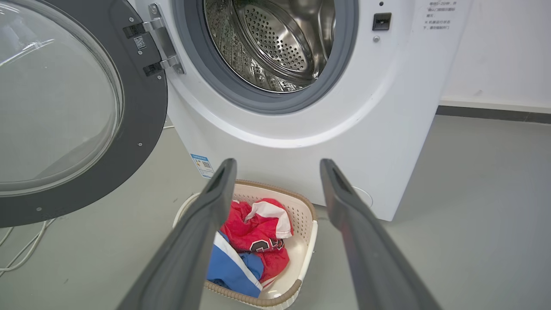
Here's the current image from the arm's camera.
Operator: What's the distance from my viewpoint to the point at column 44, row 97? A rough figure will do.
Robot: The depth is 0.33 m.
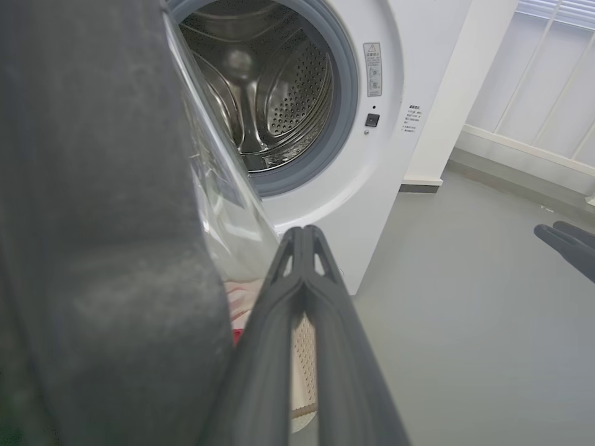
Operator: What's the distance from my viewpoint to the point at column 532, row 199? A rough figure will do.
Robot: The depth is 1.55 m.
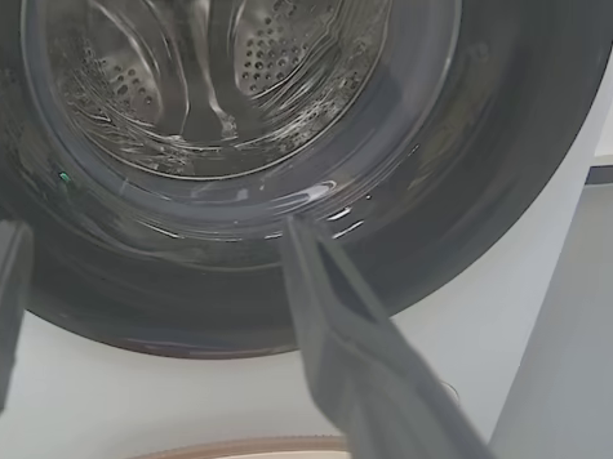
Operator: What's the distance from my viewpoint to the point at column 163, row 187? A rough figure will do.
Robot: The depth is 0.51 m.
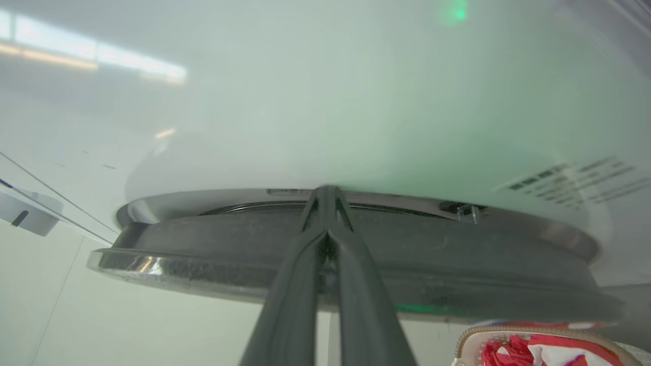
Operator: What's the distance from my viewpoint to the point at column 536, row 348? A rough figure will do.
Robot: The depth is 0.40 m.
